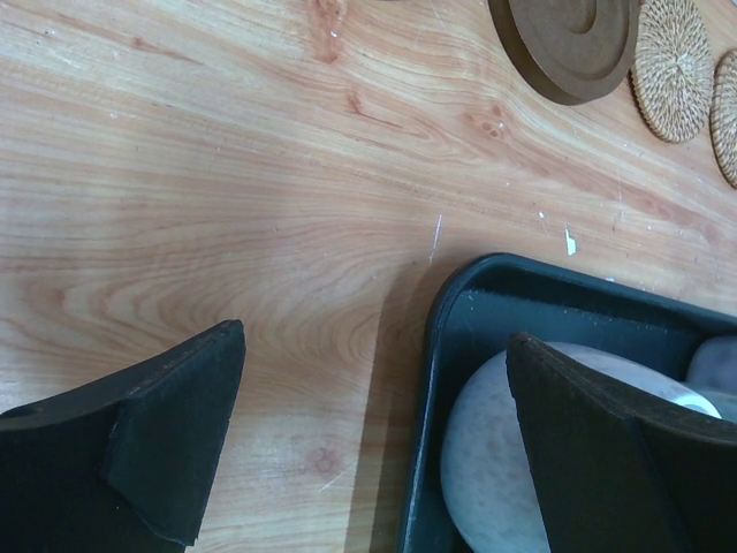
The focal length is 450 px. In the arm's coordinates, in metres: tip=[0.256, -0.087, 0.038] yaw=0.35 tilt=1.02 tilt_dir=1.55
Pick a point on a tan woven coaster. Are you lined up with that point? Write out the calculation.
Tan woven coaster: at (674, 62)
Where the gripper would land if it went straight down: (335, 330)
Error right in the picture ≈ 0.228 m
Error up in the picture ≈ 0.170 m
Picture right, in the arm's axes = (cos(yaw), sin(yaw)) = (cos(0.35), sin(0.35)) = (0.939, 0.343)
Picture up, in the arm's axes = (-sin(yaw), cos(yaw)) = (-0.343, 0.939)
Move = error right · picture right + error up · picture up = 0.228 · (0.939, 0.343) + 0.170 · (-0.343, 0.939) = (0.156, 0.238) m
New position = tip + move = (0.256, -0.087) + (0.156, 0.238) = (0.412, 0.151) m
Distance to move = √(0.156² + 0.238²) = 0.285 m
Lined up (within 0.02 m)? 0.285 ≥ 0.02, so no
